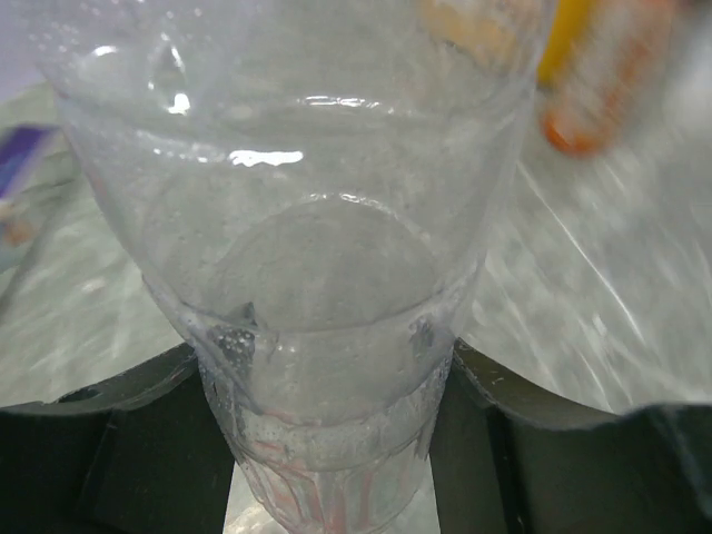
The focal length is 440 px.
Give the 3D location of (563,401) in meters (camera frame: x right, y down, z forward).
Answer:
(0.038, 0.024, 0.079)

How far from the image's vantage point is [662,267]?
0.343m

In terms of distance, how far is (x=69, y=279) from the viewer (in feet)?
1.163

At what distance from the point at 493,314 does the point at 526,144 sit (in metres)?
0.179

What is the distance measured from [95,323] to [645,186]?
0.476m

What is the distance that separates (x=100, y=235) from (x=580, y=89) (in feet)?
1.368

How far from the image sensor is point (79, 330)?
0.334 meters

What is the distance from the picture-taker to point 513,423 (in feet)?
0.202

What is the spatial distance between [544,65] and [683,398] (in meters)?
0.316

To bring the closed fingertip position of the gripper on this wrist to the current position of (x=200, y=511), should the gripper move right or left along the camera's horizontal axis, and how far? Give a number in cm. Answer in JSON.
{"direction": "left", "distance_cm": 2.8}

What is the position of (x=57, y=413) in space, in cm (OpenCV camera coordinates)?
(-4.2, 2.0, 6.1)

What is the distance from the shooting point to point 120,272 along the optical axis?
1.170 ft

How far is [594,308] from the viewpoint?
0.329 metres

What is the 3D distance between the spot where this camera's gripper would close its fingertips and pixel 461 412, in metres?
0.067

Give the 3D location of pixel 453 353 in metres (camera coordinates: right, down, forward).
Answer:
(0.025, 0.021, 0.109)

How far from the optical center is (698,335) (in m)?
0.317

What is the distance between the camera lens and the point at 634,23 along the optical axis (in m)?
0.285

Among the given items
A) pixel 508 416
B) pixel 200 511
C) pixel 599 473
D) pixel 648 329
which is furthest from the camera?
pixel 648 329

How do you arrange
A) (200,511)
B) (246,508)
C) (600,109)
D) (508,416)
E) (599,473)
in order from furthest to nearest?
(600,109) → (246,508) → (200,511) → (508,416) → (599,473)

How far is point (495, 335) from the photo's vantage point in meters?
0.322

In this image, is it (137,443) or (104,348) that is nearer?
(137,443)

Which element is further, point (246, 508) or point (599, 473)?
point (246, 508)

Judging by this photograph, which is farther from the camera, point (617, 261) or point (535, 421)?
point (617, 261)

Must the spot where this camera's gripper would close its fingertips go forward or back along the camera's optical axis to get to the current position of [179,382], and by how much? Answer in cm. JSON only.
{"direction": "back", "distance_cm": 6.4}

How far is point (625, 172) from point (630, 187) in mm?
16

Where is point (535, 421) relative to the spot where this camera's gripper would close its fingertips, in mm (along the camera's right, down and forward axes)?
(32, 4, -88)

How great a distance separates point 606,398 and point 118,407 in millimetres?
320
